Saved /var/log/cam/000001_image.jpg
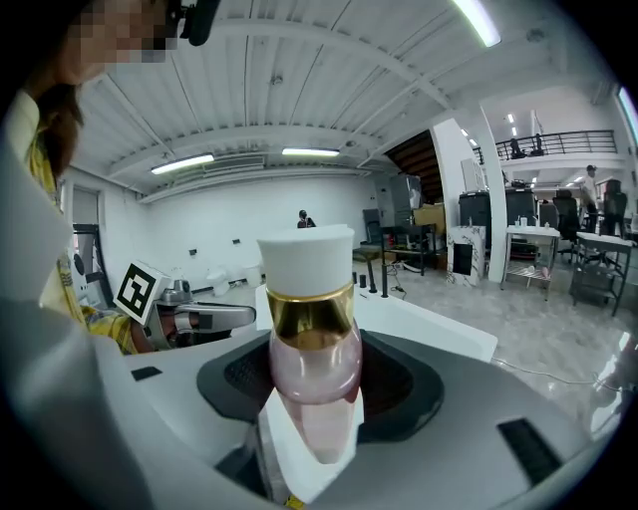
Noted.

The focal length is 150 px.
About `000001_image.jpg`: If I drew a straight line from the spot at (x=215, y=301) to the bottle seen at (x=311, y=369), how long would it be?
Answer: 334 centimetres.
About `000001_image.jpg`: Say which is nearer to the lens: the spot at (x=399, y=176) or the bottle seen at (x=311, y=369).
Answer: The bottle seen at (x=311, y=369).
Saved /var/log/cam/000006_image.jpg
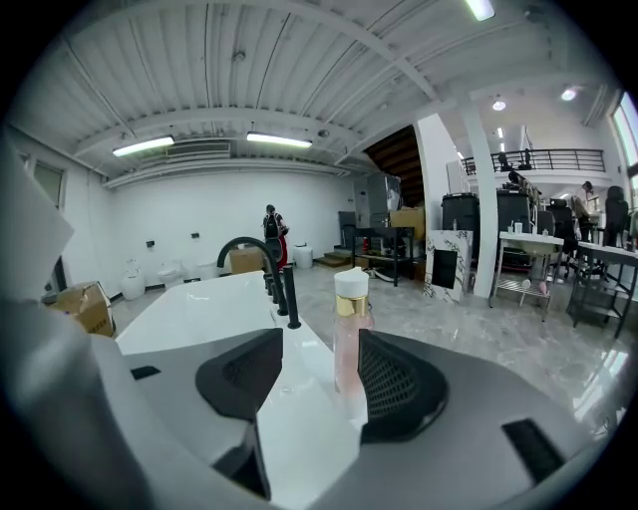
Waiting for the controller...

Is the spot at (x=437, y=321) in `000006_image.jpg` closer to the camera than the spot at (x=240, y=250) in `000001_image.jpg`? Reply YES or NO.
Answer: YES.
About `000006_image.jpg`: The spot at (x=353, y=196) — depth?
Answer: 460 centimetres.
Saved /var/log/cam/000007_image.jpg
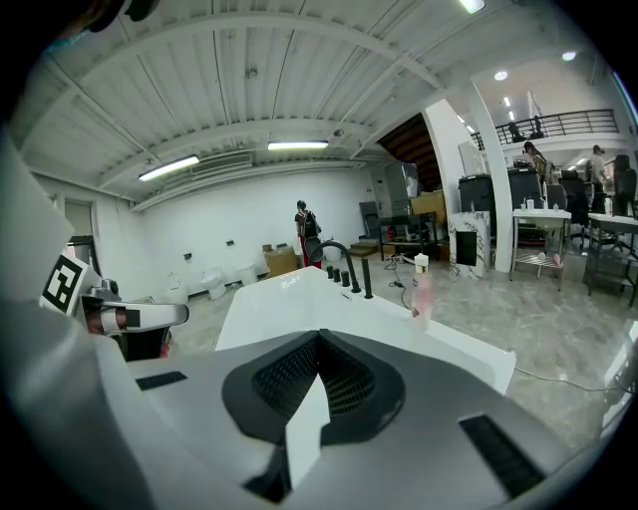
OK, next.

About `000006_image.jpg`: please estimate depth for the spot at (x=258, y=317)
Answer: 65 centimetres.
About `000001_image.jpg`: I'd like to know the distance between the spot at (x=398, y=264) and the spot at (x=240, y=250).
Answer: 359 centimetres.
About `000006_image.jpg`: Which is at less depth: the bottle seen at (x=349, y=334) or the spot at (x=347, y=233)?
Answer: The bottle seen at (x=349, y=334).
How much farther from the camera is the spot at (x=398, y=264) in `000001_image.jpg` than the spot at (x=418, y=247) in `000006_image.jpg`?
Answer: 42 centimetres.
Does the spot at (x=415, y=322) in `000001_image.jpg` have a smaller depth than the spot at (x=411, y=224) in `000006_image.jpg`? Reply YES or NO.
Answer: YES.
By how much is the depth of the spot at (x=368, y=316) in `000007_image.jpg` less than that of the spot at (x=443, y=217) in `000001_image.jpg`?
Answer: 158 centimetres.
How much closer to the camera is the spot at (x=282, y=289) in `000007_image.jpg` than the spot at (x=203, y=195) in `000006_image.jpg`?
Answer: 149 centimetres.
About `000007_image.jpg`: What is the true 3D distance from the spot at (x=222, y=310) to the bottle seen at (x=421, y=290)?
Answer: 277 centimetres.
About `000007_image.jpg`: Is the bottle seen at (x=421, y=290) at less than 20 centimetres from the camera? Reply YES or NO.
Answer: NO.
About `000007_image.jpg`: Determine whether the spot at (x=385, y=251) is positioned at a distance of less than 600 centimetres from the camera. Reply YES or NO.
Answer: YES.
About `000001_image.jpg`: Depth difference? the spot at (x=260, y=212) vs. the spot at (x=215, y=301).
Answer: 102 centimetres.
